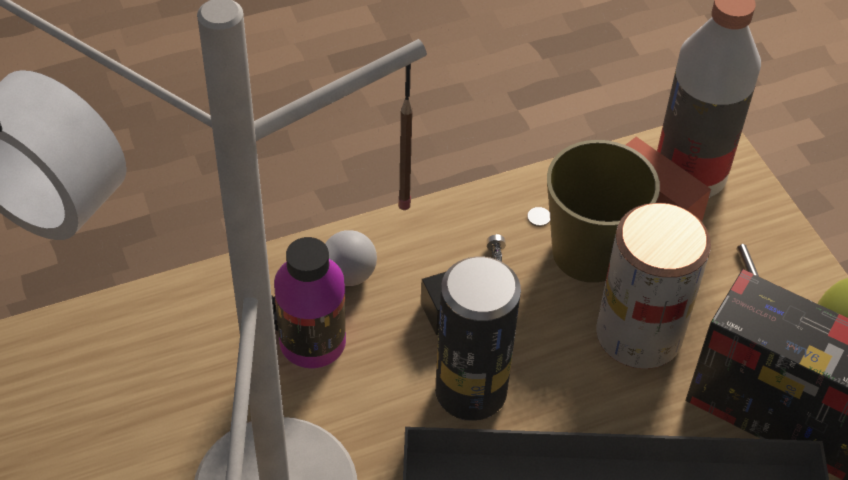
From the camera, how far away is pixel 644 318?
99.9cm

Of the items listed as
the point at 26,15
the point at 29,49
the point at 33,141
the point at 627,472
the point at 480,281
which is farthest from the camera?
the point at 29,49

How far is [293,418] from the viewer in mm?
1004

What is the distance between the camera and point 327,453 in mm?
984

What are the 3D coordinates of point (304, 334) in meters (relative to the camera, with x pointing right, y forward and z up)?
(-0.086, 1.011, -0.068)

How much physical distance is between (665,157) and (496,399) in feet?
0.845

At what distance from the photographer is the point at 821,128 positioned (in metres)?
2.222

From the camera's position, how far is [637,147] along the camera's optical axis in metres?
1.127

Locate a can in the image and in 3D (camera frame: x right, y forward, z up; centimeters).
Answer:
(476, 337), at (3.5, 93.2, -6.5)

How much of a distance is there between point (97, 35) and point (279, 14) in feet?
0.990

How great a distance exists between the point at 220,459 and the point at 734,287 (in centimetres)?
37.8

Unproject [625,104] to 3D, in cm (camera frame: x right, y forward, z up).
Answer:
(32.2, 224.4, 21.7)

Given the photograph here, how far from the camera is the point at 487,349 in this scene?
3.098ft

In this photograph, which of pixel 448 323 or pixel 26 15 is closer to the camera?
pixel 26 15

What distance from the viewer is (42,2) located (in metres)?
2.358

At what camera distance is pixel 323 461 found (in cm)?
98.0

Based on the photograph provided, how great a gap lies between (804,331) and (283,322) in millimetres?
365

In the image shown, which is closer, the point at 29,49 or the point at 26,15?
the point at 26,15
